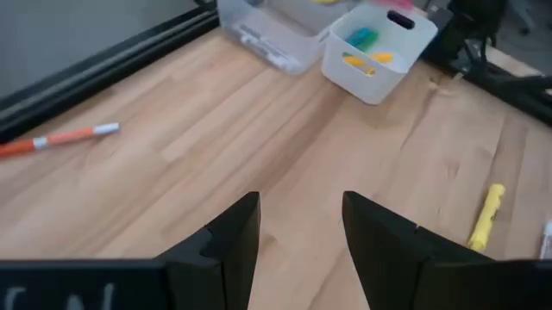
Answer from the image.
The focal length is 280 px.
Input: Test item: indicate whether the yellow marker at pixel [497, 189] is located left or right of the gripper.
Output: Right
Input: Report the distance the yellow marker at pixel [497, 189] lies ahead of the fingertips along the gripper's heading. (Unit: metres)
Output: 0.271 meters
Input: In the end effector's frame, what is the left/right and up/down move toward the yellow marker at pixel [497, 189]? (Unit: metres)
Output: Right 0.311 meters, down 0.128 meters
